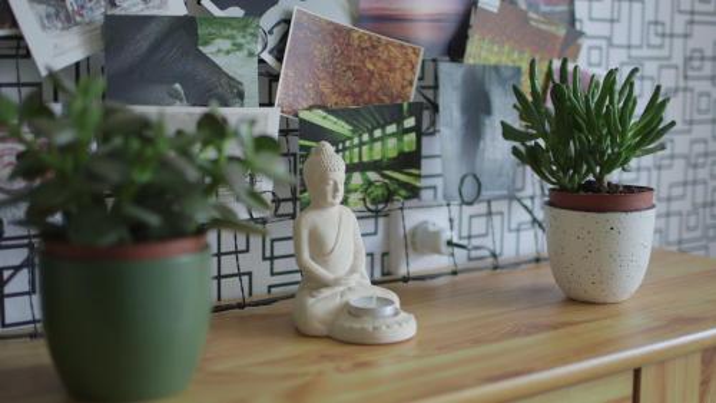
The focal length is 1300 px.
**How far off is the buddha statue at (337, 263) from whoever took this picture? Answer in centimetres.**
Approx. 109.3 centimeters.

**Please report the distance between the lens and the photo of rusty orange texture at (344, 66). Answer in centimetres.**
Approx. 122.0 centimeters.

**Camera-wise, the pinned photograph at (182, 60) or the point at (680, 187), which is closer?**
The pinned photograph at (182, 60).

